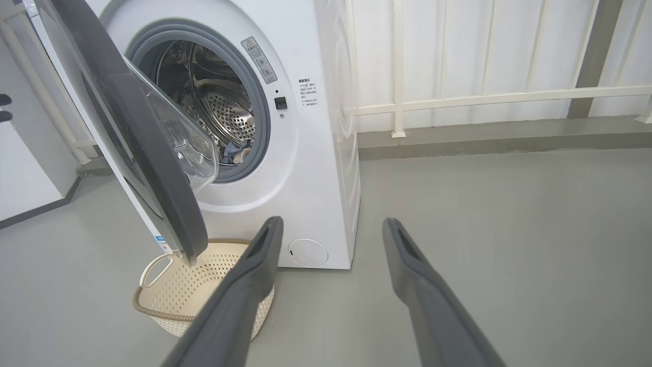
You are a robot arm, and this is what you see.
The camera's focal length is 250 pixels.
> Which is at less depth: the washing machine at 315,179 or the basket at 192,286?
The washing machine
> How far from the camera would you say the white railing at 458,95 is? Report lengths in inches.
Approx. 44.4 inches
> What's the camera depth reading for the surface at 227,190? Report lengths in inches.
Approx. 23.6 inches
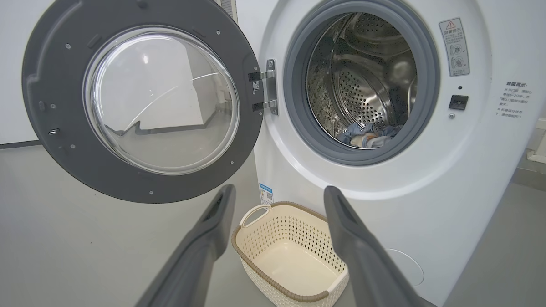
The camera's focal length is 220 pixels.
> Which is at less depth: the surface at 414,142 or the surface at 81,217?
The surface at 414,142
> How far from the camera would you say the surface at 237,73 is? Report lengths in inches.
Approx. 19.5 inches
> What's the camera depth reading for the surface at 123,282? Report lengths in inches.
Approx. 23.7 inches
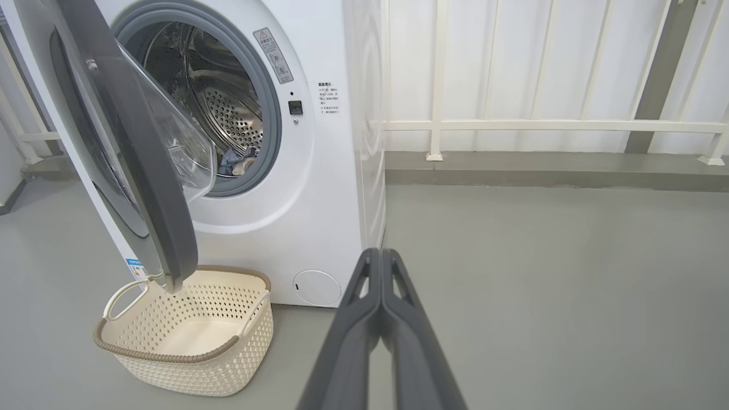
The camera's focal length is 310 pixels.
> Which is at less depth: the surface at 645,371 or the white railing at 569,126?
The surface at 645,371
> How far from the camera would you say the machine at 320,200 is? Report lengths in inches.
Approx. 21.6 inches
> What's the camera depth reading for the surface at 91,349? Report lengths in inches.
Approx. 25.6 inches
